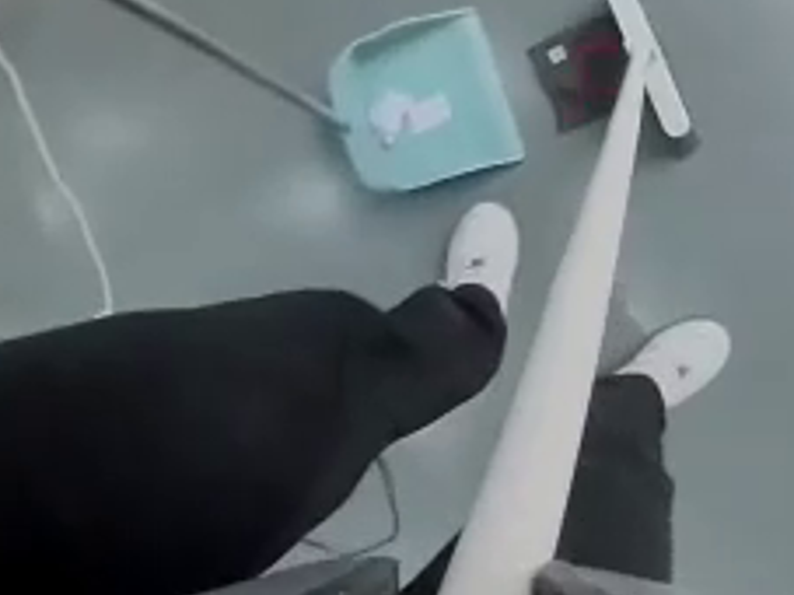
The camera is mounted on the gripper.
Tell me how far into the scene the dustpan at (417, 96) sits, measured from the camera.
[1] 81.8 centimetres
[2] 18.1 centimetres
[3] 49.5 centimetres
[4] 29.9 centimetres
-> [1]
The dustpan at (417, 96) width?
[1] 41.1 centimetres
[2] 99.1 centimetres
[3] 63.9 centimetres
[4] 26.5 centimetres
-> [4]
